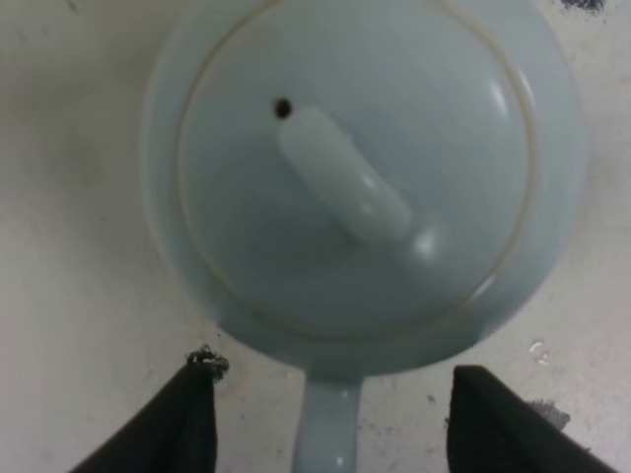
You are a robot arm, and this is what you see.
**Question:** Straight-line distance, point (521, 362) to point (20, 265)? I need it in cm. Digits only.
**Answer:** 14.0

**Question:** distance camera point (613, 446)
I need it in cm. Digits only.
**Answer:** 16.0

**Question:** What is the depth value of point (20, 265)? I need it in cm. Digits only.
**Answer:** 17.1

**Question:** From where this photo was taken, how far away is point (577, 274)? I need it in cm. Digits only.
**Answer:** 15.4

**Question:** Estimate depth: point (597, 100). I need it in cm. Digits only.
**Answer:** 14.7

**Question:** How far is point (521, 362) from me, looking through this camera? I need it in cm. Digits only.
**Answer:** 16.0

